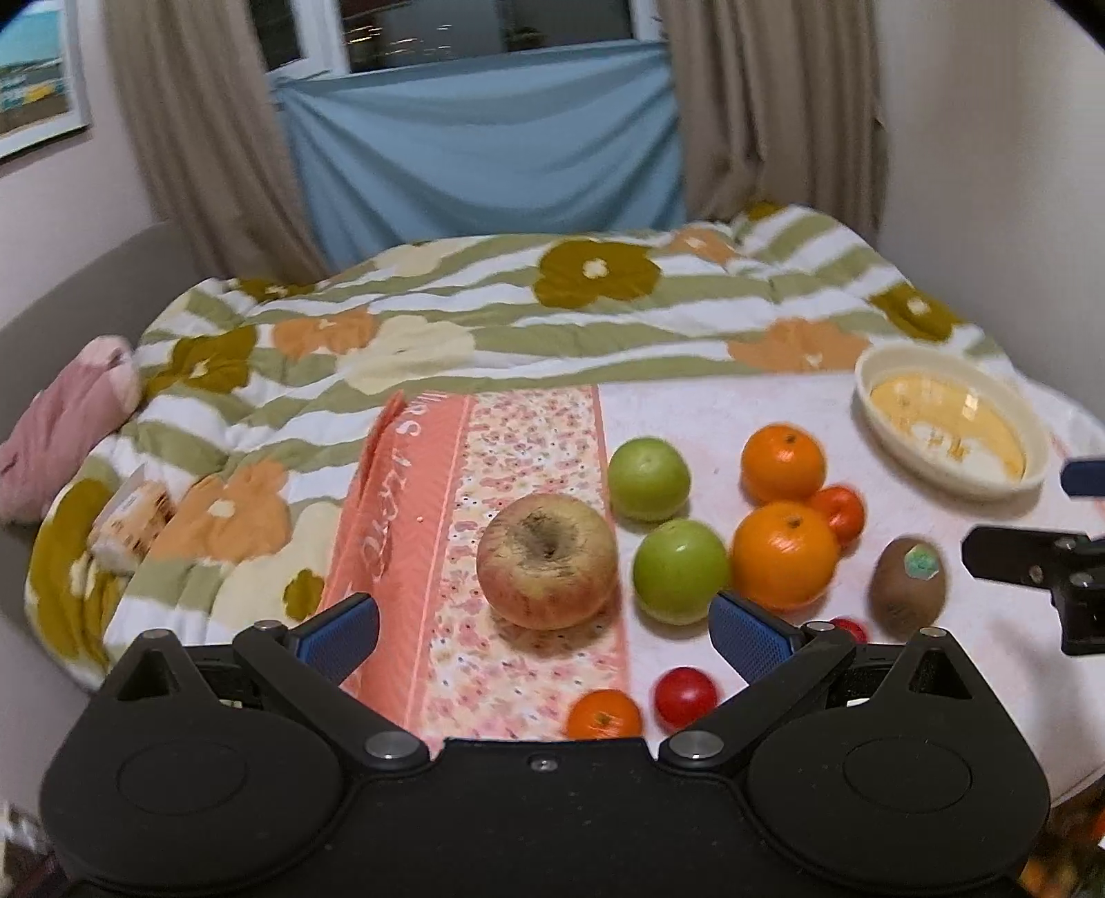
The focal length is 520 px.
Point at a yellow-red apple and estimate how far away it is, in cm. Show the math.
Pixel: (546, 561)
Edges: (476, 564), (617, 560)
Span in the image = sqrt((617 - 476)**2 + (564 - 560)**2) = 141 px
Real span ~ 7.0 cm
Distance = focal length * real span / span in the image = 520 * 7.0 / 141 = 25.8 cm
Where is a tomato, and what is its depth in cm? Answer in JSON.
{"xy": [684, 696], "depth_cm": 21.4}
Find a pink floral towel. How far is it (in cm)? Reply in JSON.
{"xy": [532, 443], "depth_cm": 39.8}
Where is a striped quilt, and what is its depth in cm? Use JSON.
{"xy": [484, 304], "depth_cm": 98.1}
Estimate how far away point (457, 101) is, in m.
1.174
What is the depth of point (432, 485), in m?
0.373
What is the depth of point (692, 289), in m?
0.877
